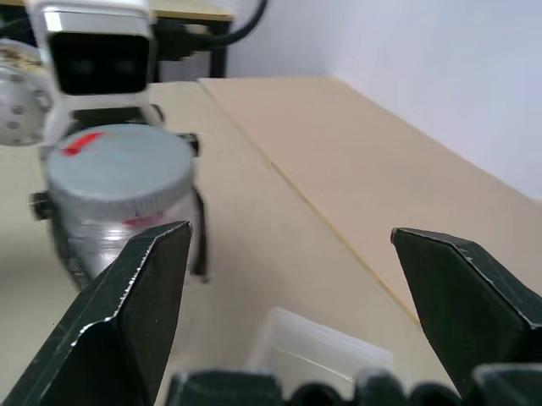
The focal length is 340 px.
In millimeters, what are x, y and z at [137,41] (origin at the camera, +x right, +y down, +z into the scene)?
(-58, -73, 150)

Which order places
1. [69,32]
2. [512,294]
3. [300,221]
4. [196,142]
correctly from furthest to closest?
[300,221]
[196,142]
[69,32]
[512,294]

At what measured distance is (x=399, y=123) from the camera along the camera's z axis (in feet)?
2.531

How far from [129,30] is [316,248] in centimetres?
29.9

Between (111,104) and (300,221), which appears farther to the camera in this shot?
(300,221)

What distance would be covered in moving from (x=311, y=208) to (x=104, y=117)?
311mm

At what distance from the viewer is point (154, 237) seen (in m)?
0.077

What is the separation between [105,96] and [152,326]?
141 mm

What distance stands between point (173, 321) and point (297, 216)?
0.353 metres

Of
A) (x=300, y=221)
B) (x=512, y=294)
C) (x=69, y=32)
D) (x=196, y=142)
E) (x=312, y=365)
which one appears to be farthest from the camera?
(x=300, y=221)

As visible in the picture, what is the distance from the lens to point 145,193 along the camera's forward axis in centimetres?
11.5

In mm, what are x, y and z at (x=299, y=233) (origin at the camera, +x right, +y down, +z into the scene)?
(40, 36, 405)

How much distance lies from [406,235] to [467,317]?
0.030 metres

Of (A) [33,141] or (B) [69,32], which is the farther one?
(A) [33,141]

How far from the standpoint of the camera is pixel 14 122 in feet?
0.671

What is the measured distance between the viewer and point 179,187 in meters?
0.126

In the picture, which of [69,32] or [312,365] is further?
[312,365]

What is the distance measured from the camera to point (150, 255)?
0.071m

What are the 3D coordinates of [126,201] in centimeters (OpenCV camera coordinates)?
(-4.7, -0.1, 11.2)

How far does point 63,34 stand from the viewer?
0.445 ft

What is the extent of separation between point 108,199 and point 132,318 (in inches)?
2.40

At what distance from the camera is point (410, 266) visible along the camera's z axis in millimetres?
93

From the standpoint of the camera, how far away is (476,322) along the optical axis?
0.067m
